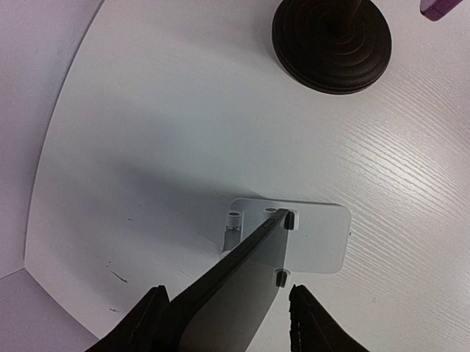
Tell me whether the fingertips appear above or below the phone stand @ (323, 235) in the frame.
Below.
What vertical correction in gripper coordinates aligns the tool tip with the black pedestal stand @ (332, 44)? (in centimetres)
Up by 10.8 centimetres.
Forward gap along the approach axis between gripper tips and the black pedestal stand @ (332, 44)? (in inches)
5.9 inches.
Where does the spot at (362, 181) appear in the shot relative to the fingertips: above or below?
Above.
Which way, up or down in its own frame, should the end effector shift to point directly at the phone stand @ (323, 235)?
Down.
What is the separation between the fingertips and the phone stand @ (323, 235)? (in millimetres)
142 millimetres.
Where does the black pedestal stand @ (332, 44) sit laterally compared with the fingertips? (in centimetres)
Right by 8.9 centimetres.
